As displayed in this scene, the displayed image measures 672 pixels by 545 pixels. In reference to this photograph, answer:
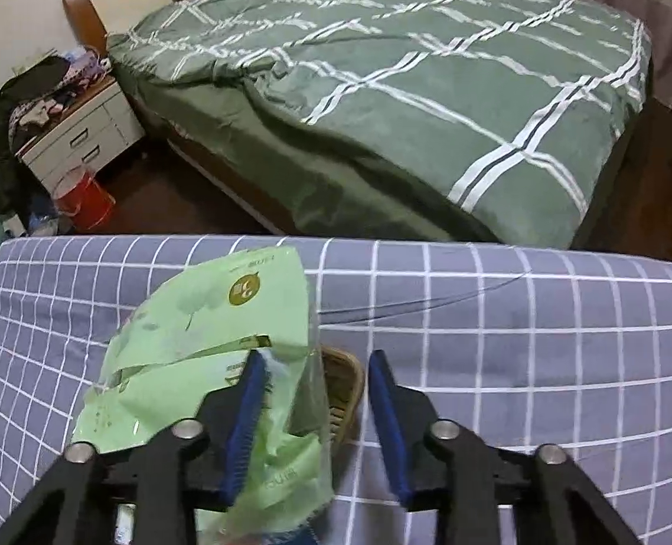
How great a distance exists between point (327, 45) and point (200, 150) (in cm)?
50.6

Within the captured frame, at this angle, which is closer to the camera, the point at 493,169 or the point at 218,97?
the point at 493,169

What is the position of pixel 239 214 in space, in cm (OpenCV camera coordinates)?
(-33.7, -20.3, 123.2)

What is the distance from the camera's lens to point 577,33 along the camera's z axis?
2.518 ft

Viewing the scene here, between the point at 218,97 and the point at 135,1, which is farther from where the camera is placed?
the point at 135,1

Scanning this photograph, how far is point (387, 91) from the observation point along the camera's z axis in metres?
0.62

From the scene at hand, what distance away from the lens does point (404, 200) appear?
0.53m

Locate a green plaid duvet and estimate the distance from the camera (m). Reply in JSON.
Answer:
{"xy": [407, 81], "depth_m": 0.630}

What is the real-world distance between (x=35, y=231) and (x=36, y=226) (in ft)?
0.09

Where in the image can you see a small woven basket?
[341,393]

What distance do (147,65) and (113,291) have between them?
1283mm

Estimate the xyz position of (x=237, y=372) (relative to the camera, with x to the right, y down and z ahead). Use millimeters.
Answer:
(-36, 37, 128)

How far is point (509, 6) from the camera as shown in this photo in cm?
91.6

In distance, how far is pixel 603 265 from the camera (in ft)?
0.52

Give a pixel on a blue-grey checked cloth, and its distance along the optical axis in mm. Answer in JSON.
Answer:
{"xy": [524, 358], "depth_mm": 151}

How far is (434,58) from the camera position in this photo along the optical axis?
0.68m

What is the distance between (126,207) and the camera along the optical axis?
4.740 ft

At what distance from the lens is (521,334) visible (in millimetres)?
155

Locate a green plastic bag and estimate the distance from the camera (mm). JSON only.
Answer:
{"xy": [205, 358], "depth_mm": 137}

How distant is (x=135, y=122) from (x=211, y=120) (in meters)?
0.98

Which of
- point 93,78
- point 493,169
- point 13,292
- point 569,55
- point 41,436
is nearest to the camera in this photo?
point 41,436
